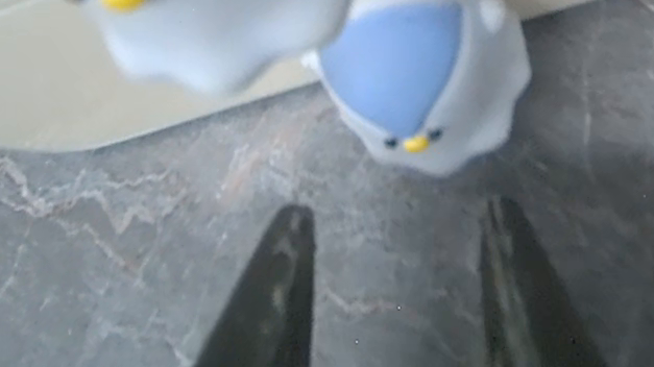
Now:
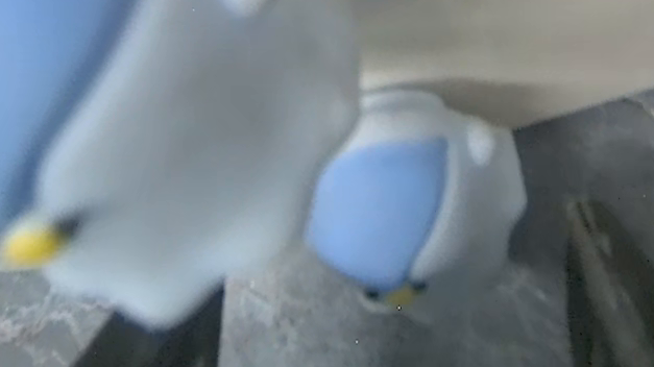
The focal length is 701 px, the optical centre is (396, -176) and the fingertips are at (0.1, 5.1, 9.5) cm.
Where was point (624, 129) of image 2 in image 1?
[623, 21]
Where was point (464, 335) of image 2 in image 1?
[469, 204]
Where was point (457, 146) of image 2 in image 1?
[471, 12]
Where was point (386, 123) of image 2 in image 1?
out of view
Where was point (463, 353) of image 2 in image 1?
[469, 218]
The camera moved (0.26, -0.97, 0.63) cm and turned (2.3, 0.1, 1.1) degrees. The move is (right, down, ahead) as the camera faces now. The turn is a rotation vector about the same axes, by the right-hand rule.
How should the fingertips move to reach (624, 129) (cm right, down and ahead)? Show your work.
Same point in image 1: (623, 21)
Lens distortion: small, but non-square pixels can throw off triangulation
Estimated depth ~ 10.8 cm
Right of the camera ~ 3.5 cm
Down from the camera ~ 4.4 cm
Offset = (right, down, depth) - fingertips = (3.5, 4.4, 10.8) - (0.1, 5.1, 9.5) = (3.4, -0.7, 1.3) cm
Between the fingers? maybe
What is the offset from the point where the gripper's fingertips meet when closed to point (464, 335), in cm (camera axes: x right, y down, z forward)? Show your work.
Same point in image 1: (469, 204)
Lens distortion: small
With the camera's turn undone = (469, 204) rotated by (-2.3, -0.1, -1.1) degrees = (477, 240)
Shift in y = 240 - 335 = -95 px
Pixels from centre = 240 - (-176) = 416 px
Depth = (focal length * move down - pixels from centre * move ahead) / shift = (701 * (-0.97) - 416 * 0.63) / (-95) = (-679.97 - 262.08) / (-95) = -942.05 / (-95) = 9.9 cm
Right of the camera ~ 1.0 cm
Down from the camera ~ 6.8 cm
Offset = (right, down, depth) - fingertips = (1.0, 6.8, 9.9) - (0.1, 5.1, 9.5) = (0.9, 1.7, 0.4) cm
Between the fingers? maybe
